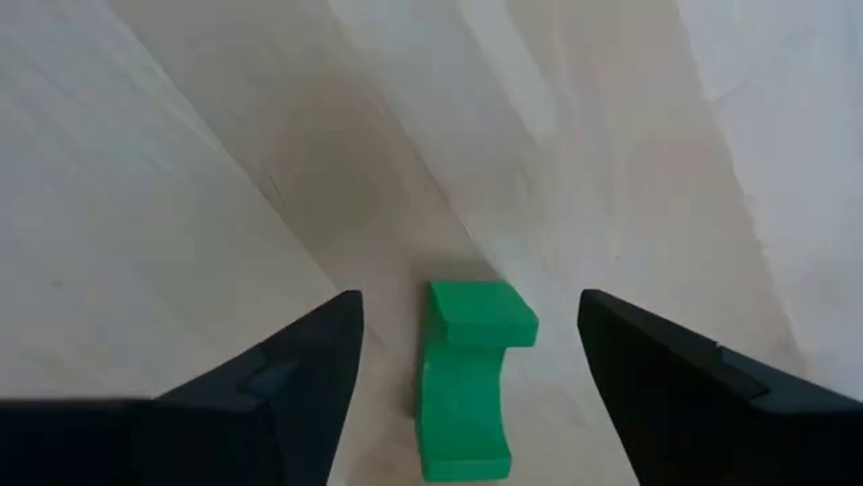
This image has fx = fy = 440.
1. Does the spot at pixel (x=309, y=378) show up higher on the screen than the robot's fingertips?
No.
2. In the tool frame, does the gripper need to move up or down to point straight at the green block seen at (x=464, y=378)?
It's down in the gripper's frame.
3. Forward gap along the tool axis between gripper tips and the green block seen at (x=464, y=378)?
Still 32 mm.
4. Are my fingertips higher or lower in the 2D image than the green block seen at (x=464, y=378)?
The fingertips are higher in the 2D image.
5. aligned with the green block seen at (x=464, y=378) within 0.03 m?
no
